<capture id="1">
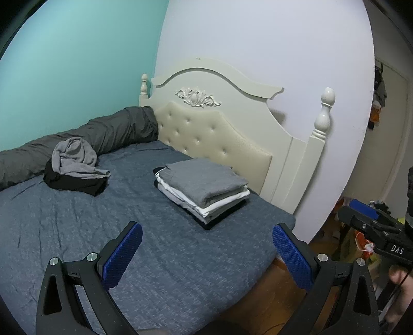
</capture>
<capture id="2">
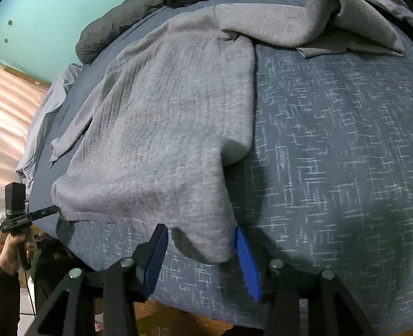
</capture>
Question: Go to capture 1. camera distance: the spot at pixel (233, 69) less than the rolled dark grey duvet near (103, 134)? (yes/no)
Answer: yes

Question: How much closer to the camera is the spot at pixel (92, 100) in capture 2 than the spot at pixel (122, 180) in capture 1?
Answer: 12.5 in

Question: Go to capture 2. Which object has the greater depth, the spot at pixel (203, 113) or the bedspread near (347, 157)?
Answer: the spot at pixel (203, 113)

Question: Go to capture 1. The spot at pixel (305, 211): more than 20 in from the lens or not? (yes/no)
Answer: yes

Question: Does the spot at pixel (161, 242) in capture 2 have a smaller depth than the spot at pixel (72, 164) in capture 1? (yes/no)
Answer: yes

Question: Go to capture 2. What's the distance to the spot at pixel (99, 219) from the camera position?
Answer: 9.8 in

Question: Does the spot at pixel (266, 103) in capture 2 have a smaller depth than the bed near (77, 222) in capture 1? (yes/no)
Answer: yes

